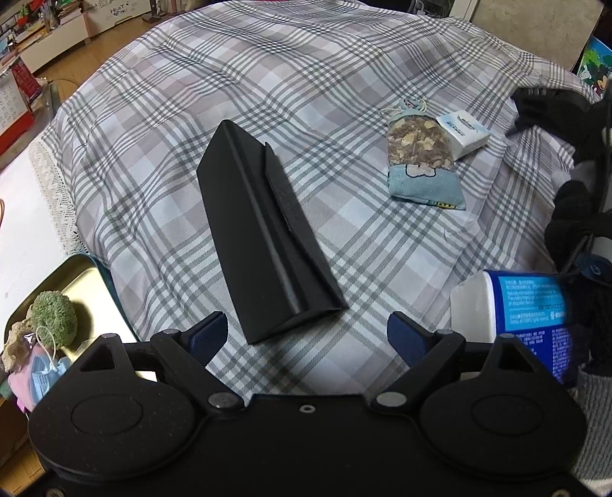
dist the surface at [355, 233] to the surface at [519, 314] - 13.9 cm
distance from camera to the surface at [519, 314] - 14.0 cm
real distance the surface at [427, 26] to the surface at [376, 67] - 23.6 cm
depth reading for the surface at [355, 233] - 22.7 cm
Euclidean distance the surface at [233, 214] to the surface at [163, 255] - 7.3 cm
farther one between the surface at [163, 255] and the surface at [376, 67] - The surface at [376, 67]
